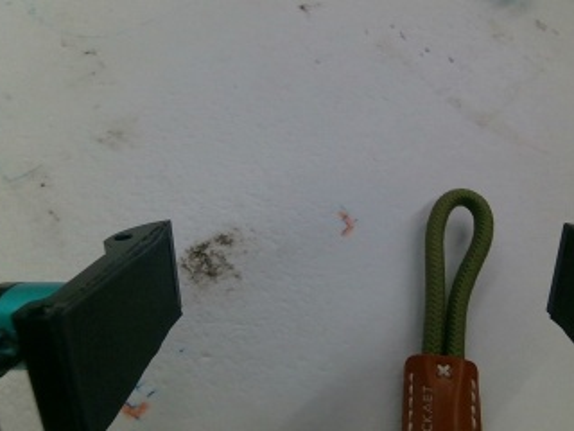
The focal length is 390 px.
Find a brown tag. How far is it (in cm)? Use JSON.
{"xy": [442, 399], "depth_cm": 12.1}
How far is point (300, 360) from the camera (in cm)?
13.7
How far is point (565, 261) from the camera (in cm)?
9.2
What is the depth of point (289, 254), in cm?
15.4
